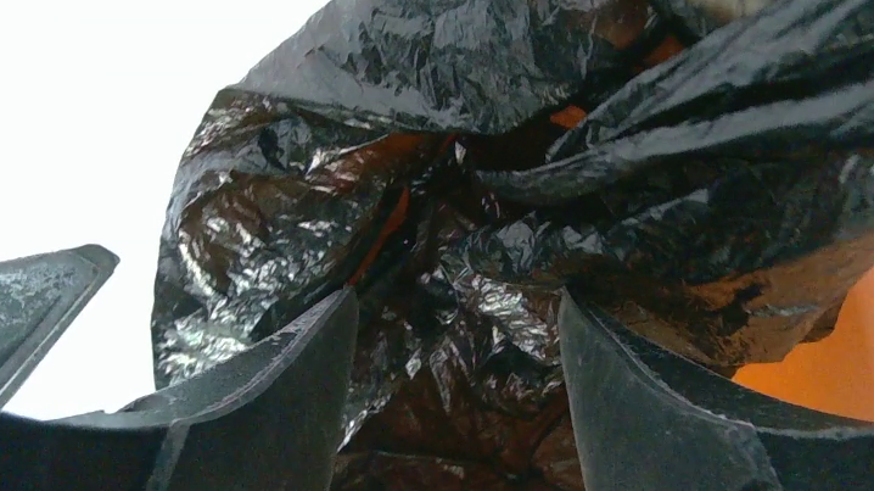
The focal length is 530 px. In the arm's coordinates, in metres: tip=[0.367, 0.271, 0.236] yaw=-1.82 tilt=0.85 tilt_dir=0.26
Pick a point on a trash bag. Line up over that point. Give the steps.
Trash bag: at (746, 187)
Where the gripper would land: (474, 297)
Offset right in the image: about 0.070 m
Offset up in the image: about 0.037 m
Image right, in the arm's axes = (cos(yaw), sin(yaw)) = (cos(-1.82), sin(-1.82)) = (-0.247, -0.969)
Image up, in the arm's axes = (-sin(yaw), cos(yaw)) = (0.969, -0.247)
Move = offset right * image right + offset up * image up = 0.070 * (-0.247, -0.969) + 0.037 * (0.969, -0.247) = (0.019, -0.077) m
New position = tip + move = (0.367, 0.271) + (0.019, -0.077) = (0.386, 0.194) m
Length of the move = sqrt(0.019^2 + (-0.077)^2) = 0.079 m
Lined up already (within 0.02 m)? 0.079 >= 0.02, so no
